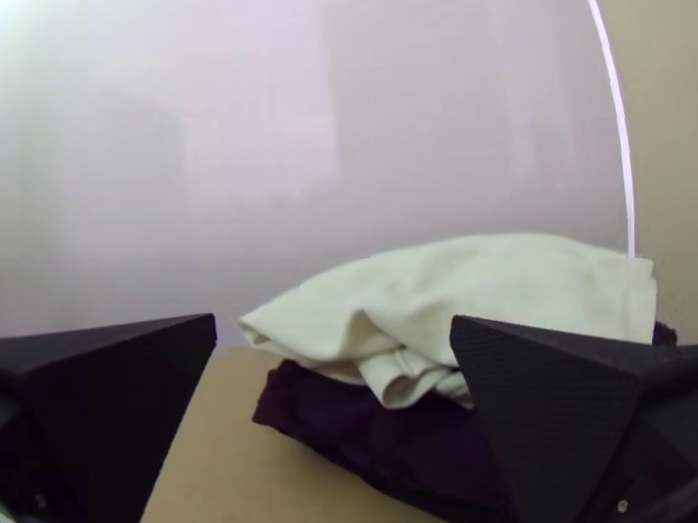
The depth of the spot at (220, 305) is 694 mm.
The estimated depth of the spot at (223, 481) from the camera is 274 mm.
The range from the camera to the spot at (646, 252) is 644 mm.
The depth of the spot at (89, 175) is 665 mm.
The estimated depth of the spot at (151, 419) from the camera is 70 mm.
The spot at (189, 493) sits 255 mm from the camera.
